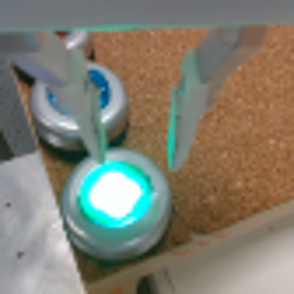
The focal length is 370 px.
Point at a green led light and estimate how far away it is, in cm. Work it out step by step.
Location: (113, 194)
Endpoints: (78, 194), (148, 194)
Size in the image = 148 - 78 = 70 px
Actual size: about 4.1 cm
Distance from the camera = focal length * actual size / size in the image = 370 * 4.1 / 70 = 21.7 cm
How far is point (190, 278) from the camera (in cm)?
33.4
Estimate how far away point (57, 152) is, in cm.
26.6
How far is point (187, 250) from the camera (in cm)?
25.5
